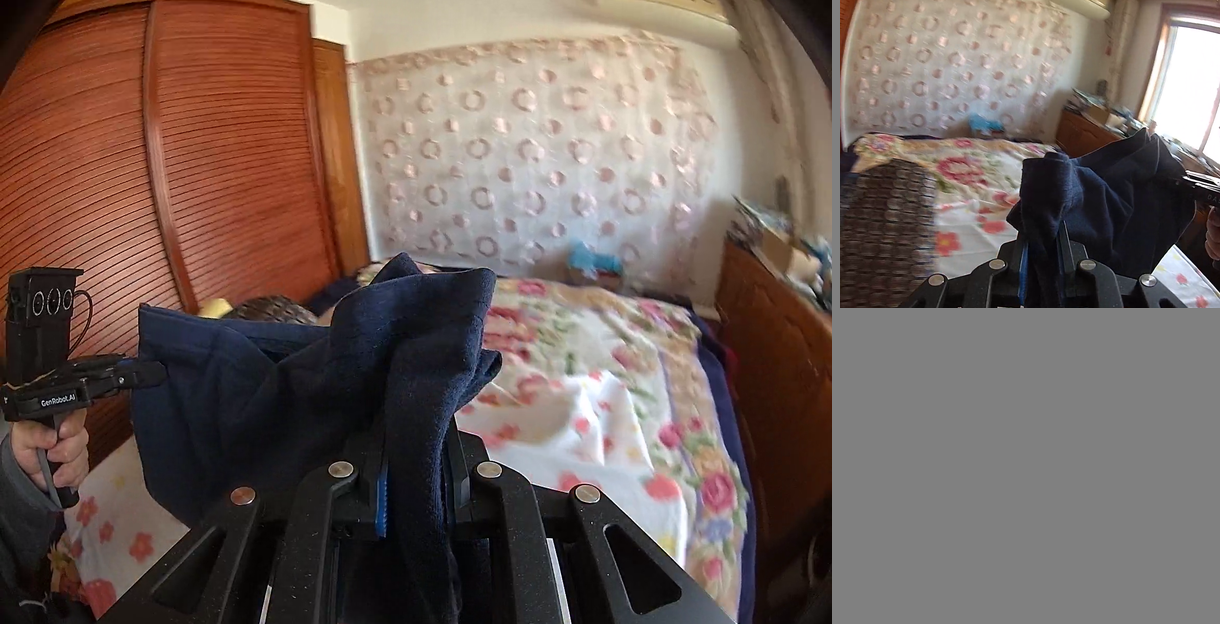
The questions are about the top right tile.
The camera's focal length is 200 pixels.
Out of the spot at pixel column 989, row 162 and the spot at pixel column 973, row 182, which one is the farther away? The spot at pixel column 989, row 162
What distance is the spot at pixel column 982, row 22 from the camera at? Around 1.5 meters
Of the spot at pixel column 1022, row 160 and the spot at pixel column 1009, row 194, which one is farther from the camera? The spot at pixel column 1022, row 160
Find the distance between the spot at pixel column 1156, row 30 and the camera. Around 1.5 meters
What's the straight distance from the spot at pixel column 1190, row 113 over to the spot at pixel column 1009, row 194? Around 1.7 meters
